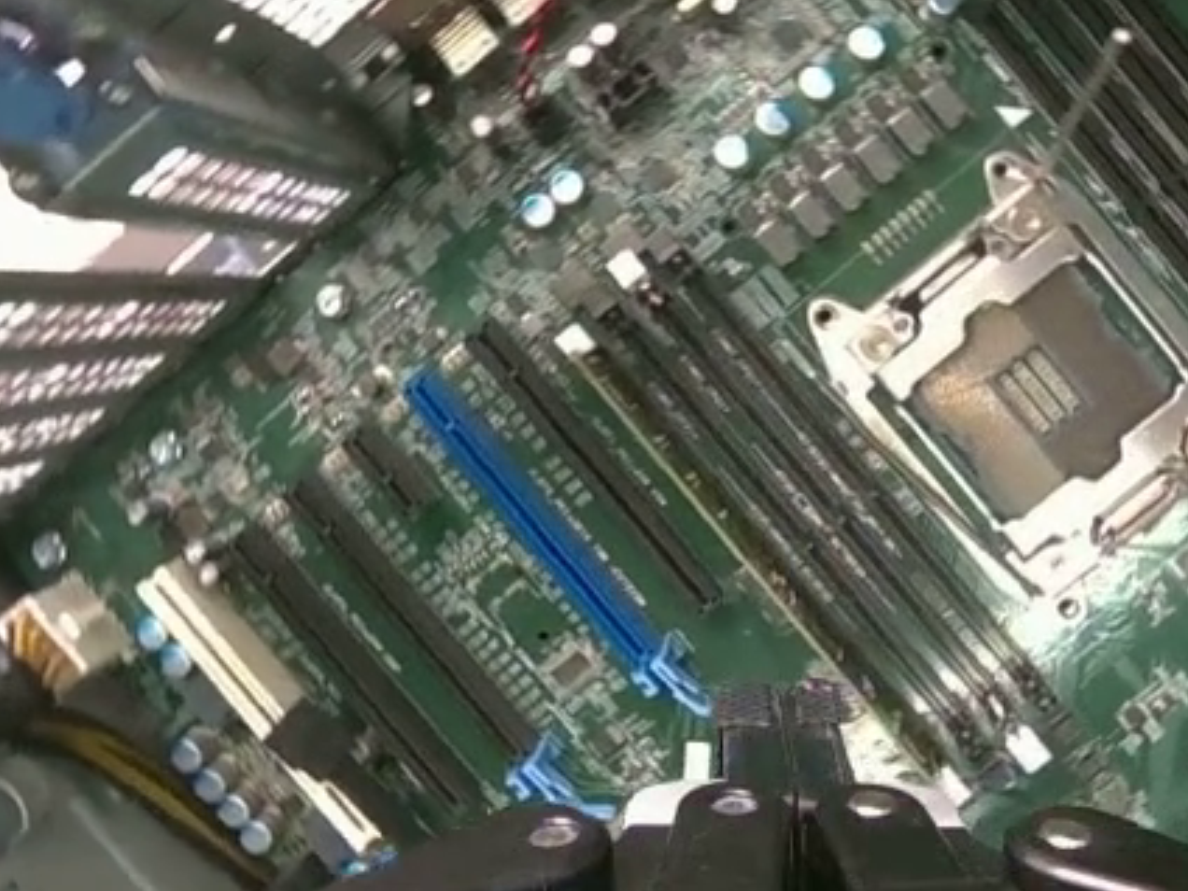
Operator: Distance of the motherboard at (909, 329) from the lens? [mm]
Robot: ~270 mm.
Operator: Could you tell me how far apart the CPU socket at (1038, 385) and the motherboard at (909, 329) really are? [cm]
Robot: ~3.5 cm.
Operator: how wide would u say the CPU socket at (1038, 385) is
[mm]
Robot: ~75 mm.
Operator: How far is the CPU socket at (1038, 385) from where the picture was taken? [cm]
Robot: ~27.0 cm.
